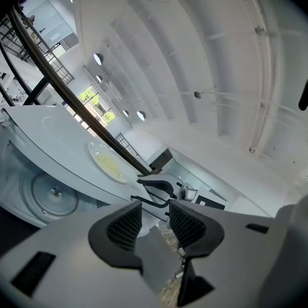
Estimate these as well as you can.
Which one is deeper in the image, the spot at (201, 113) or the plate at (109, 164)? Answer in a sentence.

The more distant is the spot at (201, 113).

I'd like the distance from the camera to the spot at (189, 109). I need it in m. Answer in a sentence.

I'd estimate 3.28 m.

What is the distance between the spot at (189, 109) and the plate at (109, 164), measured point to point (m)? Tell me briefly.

Close to 3.83 m.

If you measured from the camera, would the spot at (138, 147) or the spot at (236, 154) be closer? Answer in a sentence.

That would be the spot at (236, 154).

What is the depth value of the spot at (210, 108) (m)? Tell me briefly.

2.51 m from the camera.

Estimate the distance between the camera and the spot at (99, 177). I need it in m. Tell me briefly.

Roughly 0.18 m.

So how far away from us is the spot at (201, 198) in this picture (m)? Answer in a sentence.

It's about 0.16 m away.

